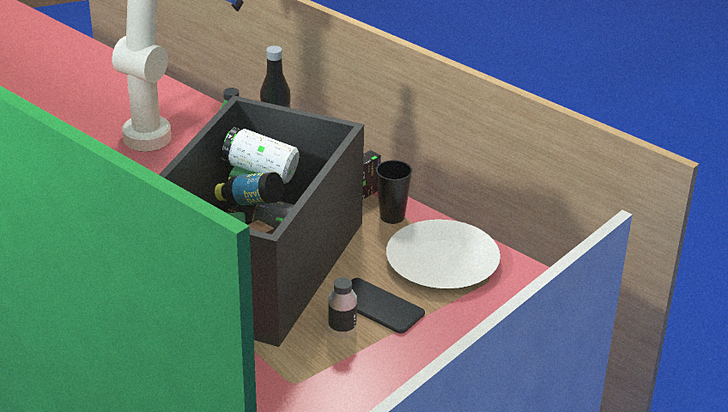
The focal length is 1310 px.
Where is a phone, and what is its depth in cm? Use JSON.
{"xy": [385, 306], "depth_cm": 226.1}
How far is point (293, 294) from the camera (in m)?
2.190
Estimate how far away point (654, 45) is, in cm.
469.5
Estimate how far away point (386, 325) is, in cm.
222.4
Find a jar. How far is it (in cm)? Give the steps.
Location: (259, 154)
Edge pixels: (224, 142), (295, 167)
Span in the image = √((295 − 224)² + (167 − 142)²) = 75 px
Actual span ≈ 13.4 cm
Depth = focal length × actual span ÷ span in the image = 1310 × 13.4 ÷ 75 = 234.1 cm
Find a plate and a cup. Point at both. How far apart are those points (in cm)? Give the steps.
Plate: at (443, 253), depth ≈ 239.5 cm
Cup: at (393, 190), depth ≈ 242.0 cm
Difference in the image plane ≈ 14.8 cm
Depth difference = 242.0 − 239.5 = 2.5 cm
Distance = √(difference in the image plane² + depth difference²) = √(14.8² + 2.5²) = 15.0 cm
